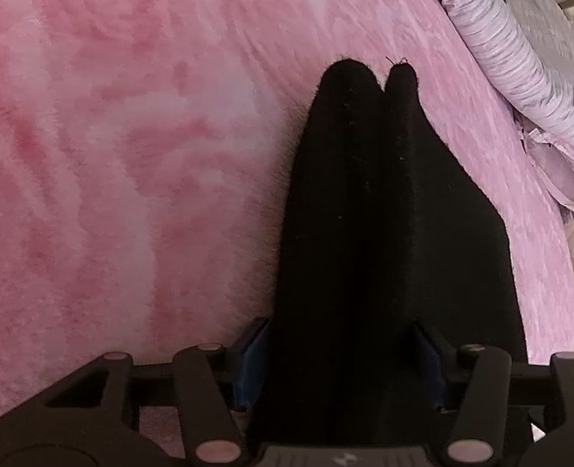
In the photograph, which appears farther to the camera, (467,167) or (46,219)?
(467,167)

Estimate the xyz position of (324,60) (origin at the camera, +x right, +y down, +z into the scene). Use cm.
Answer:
(2.4, -12.0, 28.2)

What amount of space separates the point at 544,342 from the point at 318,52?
0.57 meters

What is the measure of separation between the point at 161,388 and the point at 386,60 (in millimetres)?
383

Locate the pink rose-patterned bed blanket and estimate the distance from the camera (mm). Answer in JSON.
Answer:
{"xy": [65, 87], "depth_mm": 124}

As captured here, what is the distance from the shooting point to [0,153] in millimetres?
102

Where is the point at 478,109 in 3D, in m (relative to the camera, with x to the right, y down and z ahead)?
(0.318, -0.210, 0.653)

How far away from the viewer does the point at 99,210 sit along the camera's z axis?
12.5 cm

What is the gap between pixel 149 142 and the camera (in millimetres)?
147

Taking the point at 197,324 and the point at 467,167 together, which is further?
the point at 467,167

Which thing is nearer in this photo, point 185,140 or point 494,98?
point 185,140

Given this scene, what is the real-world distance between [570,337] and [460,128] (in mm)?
604

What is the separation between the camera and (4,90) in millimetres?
106

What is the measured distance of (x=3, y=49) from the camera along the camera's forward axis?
0.11m

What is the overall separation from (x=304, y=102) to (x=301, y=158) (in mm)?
65

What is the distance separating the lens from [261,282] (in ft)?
0.56

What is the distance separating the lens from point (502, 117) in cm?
81.2

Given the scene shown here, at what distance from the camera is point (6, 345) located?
0.299 feet

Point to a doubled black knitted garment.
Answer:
(381, 214)
